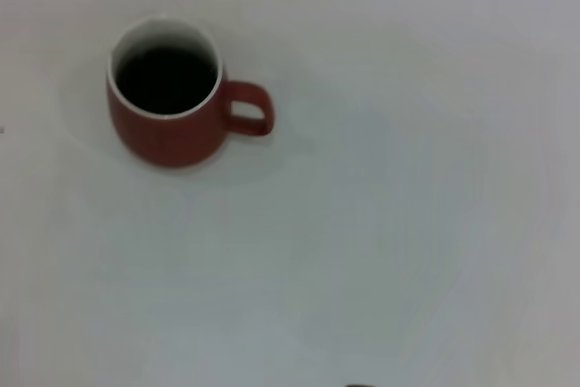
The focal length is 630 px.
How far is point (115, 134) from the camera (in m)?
0.53
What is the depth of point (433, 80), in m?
0.57
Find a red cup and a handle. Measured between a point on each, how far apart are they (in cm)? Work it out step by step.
Red cup: at (179, 140), depth ≈ 47.2 cm
Handle: at (240, 91), depth ≈ 47.9 cm
Gap across the image ≈ 5.9 cm
Depth gap = 47.9 - 47.2 = 0.7 cm
Straight-line distance = √(gap across the image² + depth gap²) = √(5.9² + 0.7²) = 5.9 cm
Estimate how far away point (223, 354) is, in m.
0.49
